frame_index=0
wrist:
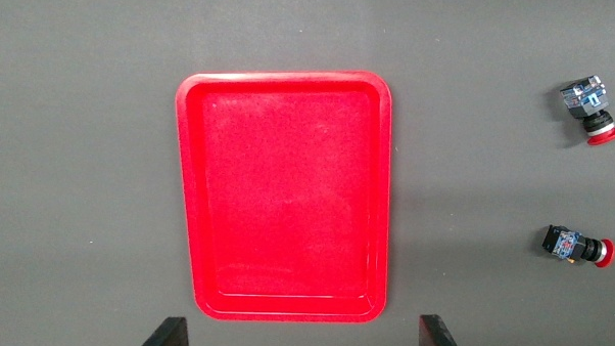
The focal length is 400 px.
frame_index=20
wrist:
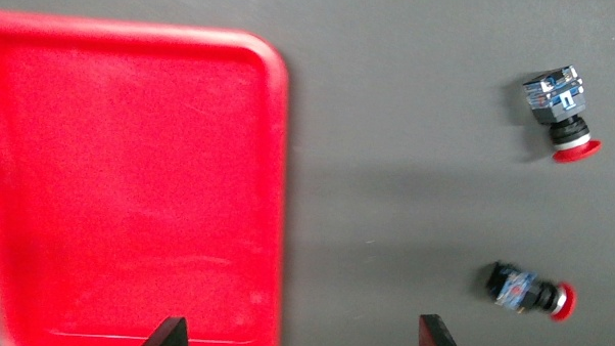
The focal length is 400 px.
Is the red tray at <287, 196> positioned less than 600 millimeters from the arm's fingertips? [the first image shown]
yep
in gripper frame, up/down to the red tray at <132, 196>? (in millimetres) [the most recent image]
For the arm to point straight at the red tray at <132, 196>, its up/down shift in the gripper's own frame is 39 millimeters up.
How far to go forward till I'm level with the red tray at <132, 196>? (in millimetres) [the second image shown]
The fingertips would draw level with the red tray at <132, 196> after a forward move of 214 millimeters.
